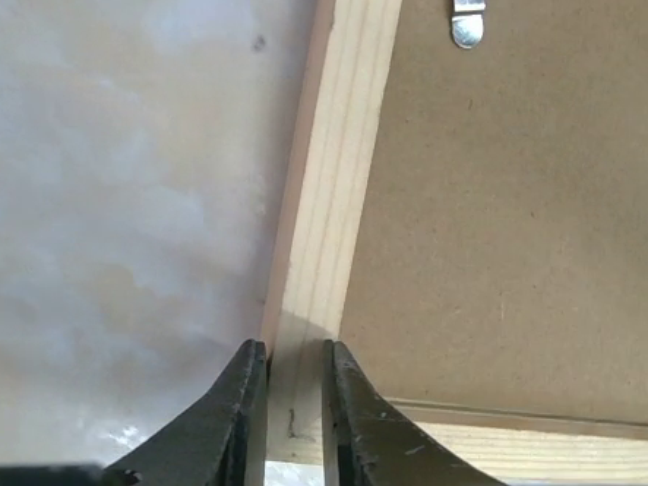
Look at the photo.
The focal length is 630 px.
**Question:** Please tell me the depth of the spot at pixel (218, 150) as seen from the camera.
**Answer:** 15.6 cm.

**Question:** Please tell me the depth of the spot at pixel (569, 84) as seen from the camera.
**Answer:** 17.0 cm.

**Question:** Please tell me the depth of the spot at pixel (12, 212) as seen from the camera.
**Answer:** 14.6 cm.

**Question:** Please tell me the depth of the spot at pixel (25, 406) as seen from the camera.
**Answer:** 15.3 cm.

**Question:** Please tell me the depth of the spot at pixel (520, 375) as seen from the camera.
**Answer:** 17.8 cm.

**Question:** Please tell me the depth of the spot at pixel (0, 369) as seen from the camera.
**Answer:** 15.0 cm.

